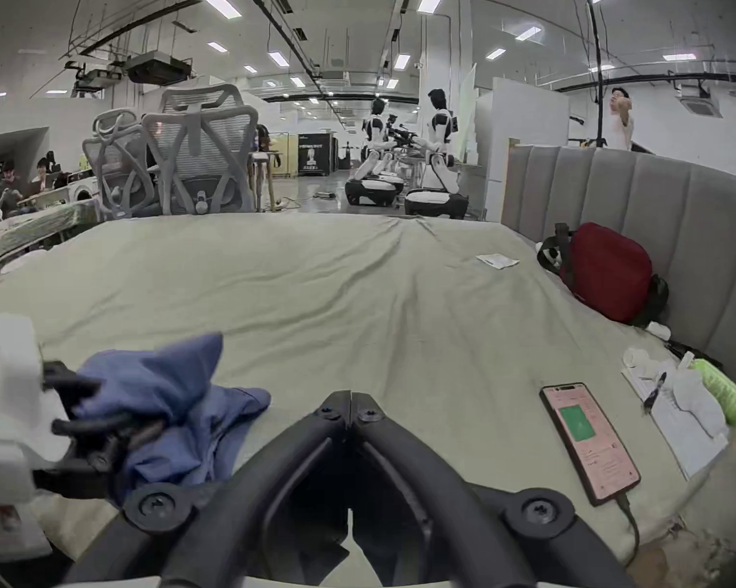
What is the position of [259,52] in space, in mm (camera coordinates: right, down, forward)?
(-2723, -6098, 4800)

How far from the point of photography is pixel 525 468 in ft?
0.655

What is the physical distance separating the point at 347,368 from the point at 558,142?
346.0cm

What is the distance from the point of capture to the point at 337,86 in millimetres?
6261

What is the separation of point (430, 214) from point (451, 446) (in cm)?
287.3

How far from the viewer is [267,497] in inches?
2.04

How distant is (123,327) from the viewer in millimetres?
323

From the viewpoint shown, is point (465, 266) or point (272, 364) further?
point (465, 266)

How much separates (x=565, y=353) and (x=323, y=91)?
834.8 centimetres

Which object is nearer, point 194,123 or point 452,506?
point 452,506

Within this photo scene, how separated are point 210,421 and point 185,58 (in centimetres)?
823.9

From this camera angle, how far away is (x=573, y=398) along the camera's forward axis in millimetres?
264

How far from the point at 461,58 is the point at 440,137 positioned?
12.422 ft

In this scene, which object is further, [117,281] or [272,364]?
[117,281]

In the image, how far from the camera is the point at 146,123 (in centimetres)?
72.0

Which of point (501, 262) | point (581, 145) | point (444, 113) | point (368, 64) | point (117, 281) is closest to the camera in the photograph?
point (117, 281)

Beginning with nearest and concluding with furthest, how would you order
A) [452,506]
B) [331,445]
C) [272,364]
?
[452,506], [331,445], [272,364]

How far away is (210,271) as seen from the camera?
528mm

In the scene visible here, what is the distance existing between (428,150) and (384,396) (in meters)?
2.933

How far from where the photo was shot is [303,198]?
409.8 cm

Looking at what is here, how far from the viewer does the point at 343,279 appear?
1.729ft

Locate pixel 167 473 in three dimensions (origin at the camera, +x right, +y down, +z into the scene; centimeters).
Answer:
(-14.8, 14.1, 14.4)

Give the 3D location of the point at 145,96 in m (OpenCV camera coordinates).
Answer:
(-5.647, -4.918, 4.184)
